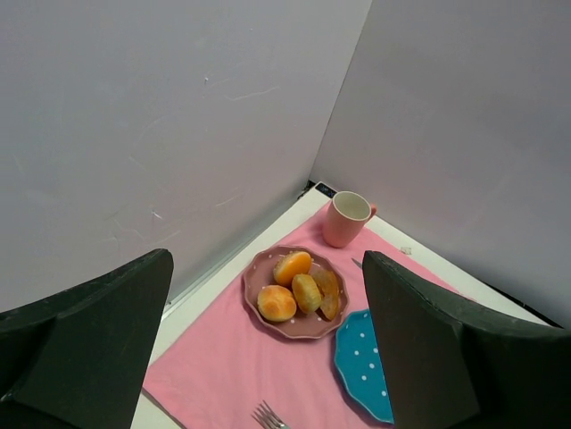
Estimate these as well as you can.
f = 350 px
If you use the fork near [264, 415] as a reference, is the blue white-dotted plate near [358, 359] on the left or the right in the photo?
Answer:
right
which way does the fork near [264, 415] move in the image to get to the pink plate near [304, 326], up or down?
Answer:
up
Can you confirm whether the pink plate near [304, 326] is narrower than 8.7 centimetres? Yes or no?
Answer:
no
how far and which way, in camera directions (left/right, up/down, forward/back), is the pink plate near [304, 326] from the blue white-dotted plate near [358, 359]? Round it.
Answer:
left 9 centimetres, up 5 centimetres and forward 2 centimetres
